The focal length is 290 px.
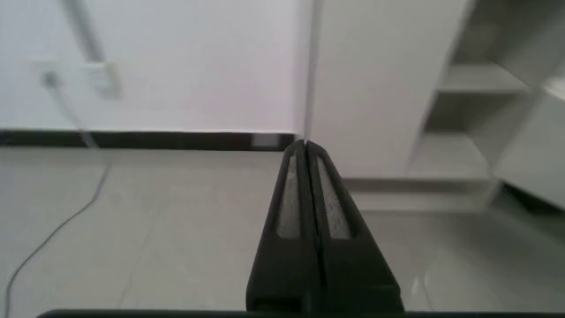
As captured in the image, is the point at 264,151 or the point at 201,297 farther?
the point at 264,151

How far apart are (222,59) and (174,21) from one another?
0.125 meters

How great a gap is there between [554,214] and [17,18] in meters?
1.326

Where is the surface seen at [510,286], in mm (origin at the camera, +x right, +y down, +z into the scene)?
(462, 248, 571)

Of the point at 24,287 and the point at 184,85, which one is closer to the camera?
the point at 24,287

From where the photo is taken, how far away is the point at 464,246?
2.082ft

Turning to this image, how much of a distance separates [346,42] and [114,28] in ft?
1.726

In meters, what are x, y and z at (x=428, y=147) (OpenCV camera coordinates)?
(0.346, -0.034, 0.669)

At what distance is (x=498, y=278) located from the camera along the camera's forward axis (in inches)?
22.87

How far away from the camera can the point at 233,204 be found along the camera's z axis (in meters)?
0.702

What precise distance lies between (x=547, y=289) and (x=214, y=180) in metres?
0.753

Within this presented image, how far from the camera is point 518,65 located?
0.545 m

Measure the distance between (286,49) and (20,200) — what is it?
73.6cm

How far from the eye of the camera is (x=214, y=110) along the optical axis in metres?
0.764

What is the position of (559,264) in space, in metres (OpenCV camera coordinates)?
(0.594, 0.216, 0.608)

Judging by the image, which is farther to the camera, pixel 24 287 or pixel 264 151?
pixel 264 151

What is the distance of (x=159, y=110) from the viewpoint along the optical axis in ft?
2.510

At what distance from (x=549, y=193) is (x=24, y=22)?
1.148 m

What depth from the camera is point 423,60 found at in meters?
0.446

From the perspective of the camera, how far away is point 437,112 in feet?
2.439

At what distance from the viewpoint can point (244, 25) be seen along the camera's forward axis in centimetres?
63.4
